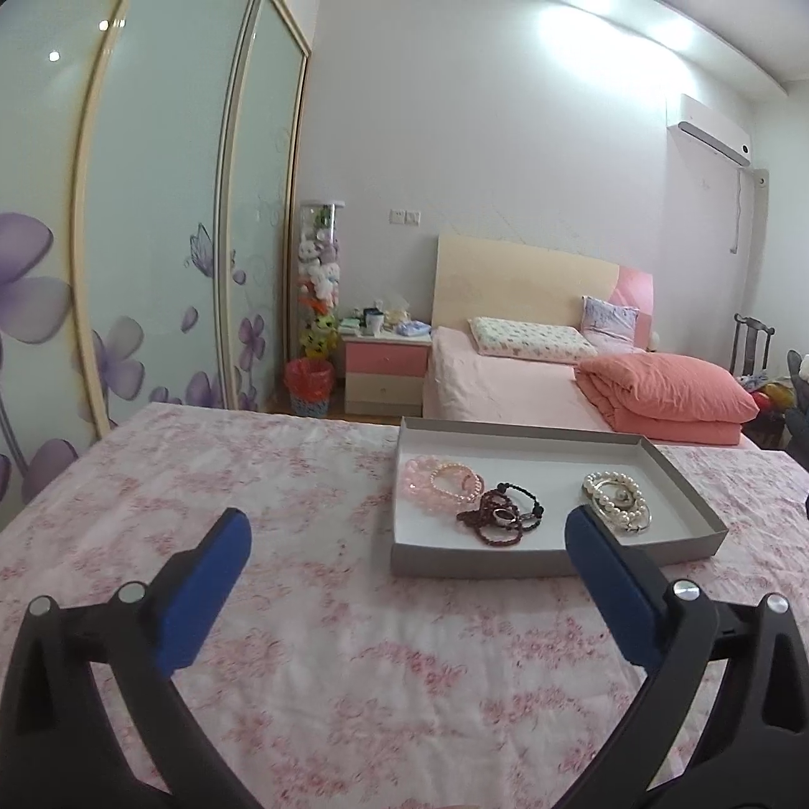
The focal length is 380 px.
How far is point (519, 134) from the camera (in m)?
1.818
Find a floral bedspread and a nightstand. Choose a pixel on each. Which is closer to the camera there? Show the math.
Floral bedspread: pixel (340, 684), depth ≈ 17.9 cm
Nightstand: pixel (384, 369), depth ≈ 203.5 cm
Compare the depths: 17.9 < 203.5
Answer: floral bedspread
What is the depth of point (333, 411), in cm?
213.0
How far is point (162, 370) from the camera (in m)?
1.034
